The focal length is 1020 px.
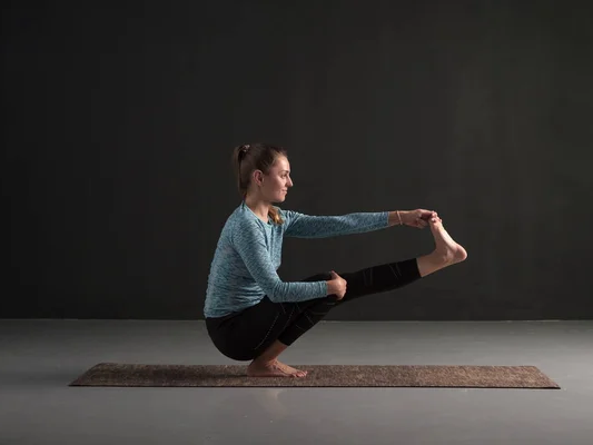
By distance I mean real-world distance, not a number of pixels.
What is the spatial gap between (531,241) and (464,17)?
1272 millimetres

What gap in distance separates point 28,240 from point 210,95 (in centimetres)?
128

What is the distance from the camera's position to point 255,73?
557 centimetres

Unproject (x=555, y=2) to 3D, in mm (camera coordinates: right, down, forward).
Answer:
(1399, -1186, 5514)

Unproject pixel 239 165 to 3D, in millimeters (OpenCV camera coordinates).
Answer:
(-205, -207, 3704)

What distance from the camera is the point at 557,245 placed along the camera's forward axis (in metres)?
5.57

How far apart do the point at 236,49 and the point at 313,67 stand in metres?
0.43

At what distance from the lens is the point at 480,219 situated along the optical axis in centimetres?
556

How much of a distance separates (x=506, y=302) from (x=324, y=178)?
3.93ft

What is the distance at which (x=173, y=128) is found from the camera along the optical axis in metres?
5.58

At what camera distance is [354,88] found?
18.2ft

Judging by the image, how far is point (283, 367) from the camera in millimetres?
3733

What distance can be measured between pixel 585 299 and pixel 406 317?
98 cm

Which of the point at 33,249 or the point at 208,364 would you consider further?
the point at 33,249

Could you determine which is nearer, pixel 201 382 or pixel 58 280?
pixel 201 382

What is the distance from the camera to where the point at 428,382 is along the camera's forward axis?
364 centimetres

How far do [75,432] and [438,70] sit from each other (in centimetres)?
333

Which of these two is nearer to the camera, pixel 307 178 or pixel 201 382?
pixel 201 382

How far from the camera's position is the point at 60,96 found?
18.3 ft

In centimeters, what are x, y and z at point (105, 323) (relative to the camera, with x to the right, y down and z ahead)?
(-102, 54, 545)

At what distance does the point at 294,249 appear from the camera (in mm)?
5613
